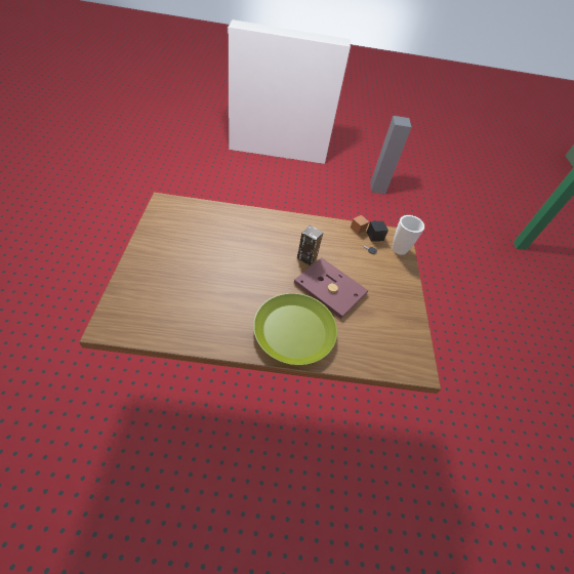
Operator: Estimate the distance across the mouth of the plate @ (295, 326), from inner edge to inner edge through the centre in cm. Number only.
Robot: 21.4
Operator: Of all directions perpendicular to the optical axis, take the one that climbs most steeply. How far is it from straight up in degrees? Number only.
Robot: 51
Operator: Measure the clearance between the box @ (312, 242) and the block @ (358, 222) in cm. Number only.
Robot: 19.1
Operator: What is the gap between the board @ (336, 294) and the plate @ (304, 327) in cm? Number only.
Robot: 1.6
